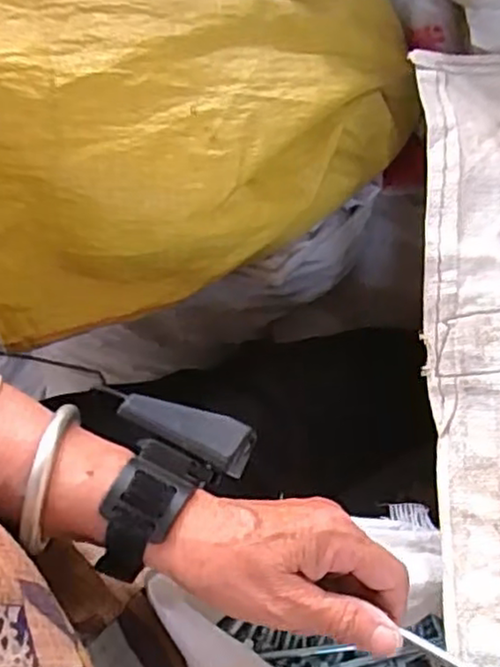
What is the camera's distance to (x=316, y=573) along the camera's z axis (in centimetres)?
32.1

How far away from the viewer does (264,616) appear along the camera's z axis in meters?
0.310

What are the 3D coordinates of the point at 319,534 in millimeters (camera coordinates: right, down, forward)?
(35, 99, 321)

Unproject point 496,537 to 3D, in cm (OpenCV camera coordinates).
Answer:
(14.3, 12.0, 37.3)

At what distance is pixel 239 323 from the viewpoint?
0.688 meters

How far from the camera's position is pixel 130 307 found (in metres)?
0.555

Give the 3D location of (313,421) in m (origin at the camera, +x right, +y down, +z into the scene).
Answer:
(0.057, 0.079, 0.580)

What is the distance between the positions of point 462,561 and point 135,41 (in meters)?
0.393

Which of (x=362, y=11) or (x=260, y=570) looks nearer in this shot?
(x=260, y=570)

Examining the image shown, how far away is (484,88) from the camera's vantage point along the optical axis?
18.95 inches

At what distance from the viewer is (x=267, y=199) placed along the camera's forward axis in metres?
0.527

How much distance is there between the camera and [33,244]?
0.504 metres

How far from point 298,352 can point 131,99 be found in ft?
0.804

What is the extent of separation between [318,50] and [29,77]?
0.227 meters

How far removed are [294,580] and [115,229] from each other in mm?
284

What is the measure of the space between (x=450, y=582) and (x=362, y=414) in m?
0.287

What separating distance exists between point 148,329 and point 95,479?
0.375 m

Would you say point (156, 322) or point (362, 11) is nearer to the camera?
point (362, 11)

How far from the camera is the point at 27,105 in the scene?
17.41 inches

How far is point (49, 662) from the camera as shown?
261 mm

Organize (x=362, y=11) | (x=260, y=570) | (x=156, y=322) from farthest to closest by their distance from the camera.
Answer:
1. (x=156, y=322)
2. (x=362, y=11)
3. (x=260, y=570)

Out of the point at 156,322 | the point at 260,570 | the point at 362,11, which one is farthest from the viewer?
the point at 156,322
